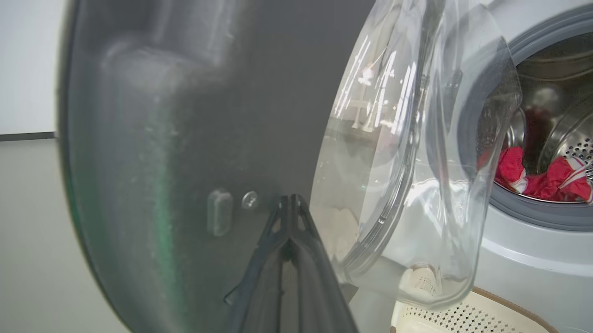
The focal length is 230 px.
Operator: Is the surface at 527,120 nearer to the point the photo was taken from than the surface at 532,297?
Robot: nope
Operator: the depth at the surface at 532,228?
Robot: Depth: 37.6 centimetres.
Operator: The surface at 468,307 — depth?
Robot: Roughly 44.2 centimetres.
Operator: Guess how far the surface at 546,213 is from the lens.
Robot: It's roughly 35.5 centimetres from the lens.
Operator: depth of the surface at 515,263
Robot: Maybe 39.6 centimetres.
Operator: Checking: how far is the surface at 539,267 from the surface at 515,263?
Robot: Roughly 3.4 centimetres.
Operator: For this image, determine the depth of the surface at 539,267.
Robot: It's roughly 37.4 centimetres from the lens.
